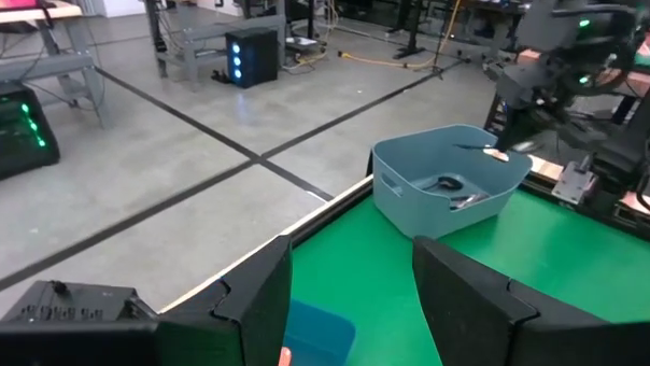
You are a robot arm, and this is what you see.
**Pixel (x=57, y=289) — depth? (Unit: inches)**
31 in.

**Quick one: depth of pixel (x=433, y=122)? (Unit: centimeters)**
289 cm.

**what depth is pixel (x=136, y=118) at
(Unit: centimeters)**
271 cm.

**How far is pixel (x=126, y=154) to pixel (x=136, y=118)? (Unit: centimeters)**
54 cm.

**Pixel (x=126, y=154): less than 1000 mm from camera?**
No.

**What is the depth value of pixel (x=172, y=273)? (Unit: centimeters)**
153 cm.

